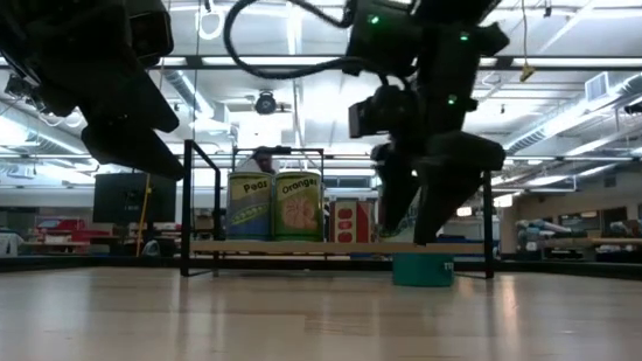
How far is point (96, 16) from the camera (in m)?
0.217
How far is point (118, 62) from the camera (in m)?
0.232
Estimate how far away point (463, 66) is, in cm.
34.8
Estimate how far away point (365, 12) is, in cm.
35.0
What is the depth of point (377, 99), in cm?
32.7
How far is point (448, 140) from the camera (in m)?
0.286
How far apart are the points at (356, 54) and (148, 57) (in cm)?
18.7
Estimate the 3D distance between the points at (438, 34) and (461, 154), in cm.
14.0
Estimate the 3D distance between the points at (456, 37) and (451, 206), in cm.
15.5
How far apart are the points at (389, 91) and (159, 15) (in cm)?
19.3
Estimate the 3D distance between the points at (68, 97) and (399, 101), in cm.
26.3
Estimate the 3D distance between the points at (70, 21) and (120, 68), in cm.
3.3
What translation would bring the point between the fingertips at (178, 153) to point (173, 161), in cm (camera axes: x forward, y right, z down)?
3.4, -1.5, 0.1
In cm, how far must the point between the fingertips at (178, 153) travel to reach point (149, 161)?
4.6
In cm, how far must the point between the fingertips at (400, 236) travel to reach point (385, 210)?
4.6
